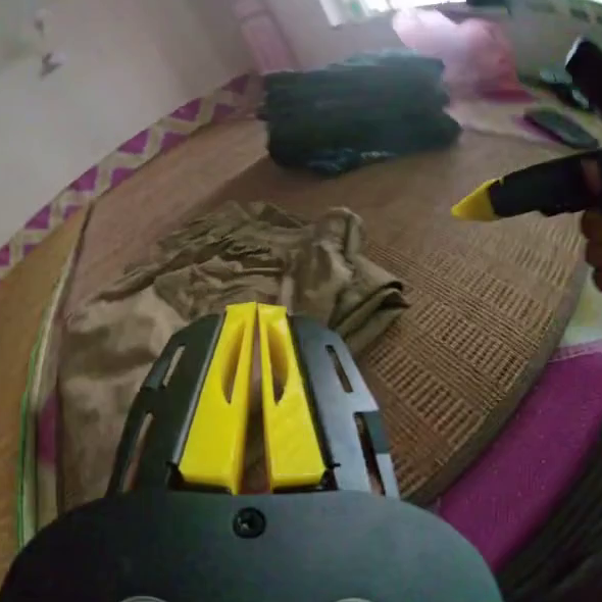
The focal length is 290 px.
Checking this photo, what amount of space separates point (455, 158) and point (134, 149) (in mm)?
1733

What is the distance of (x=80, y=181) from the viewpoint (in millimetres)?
1296

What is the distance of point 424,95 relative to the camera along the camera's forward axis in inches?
17.19

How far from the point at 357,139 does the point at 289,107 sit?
0.491ft

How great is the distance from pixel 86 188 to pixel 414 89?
5.855 feet

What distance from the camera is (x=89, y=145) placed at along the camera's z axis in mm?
1236

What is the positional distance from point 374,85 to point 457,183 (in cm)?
23.6

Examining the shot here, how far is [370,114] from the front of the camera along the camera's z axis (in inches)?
18.00

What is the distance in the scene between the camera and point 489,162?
0.415m

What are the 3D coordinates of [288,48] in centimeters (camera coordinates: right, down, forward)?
(-1.8, -140.7, 123.1)

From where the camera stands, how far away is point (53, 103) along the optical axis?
0.967 metres

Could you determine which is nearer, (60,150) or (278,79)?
(278,79)

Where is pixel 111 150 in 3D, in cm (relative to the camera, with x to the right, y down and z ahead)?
(-111.1, -92.1, 133.2)

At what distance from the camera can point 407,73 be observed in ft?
1.374

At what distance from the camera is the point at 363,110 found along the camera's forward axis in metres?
0.455

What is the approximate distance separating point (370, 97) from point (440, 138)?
157mm

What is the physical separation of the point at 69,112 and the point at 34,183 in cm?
47.5

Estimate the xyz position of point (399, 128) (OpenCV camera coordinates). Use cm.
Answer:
(19.3, -31.8, 46.7)

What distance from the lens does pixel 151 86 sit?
1259 mm
